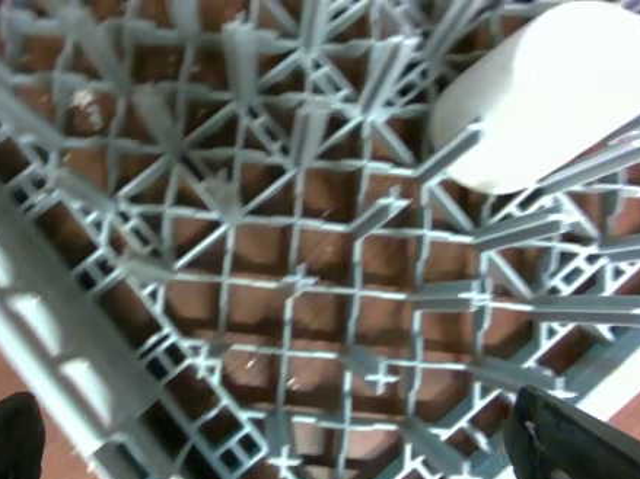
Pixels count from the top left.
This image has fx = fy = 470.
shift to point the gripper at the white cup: 11.5 cm right and 5.3 cm up
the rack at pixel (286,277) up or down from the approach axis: Down
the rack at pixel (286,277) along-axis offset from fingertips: 18.2 cm
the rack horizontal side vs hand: Right
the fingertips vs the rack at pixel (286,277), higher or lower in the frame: Lower
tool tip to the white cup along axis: 13.2 cm
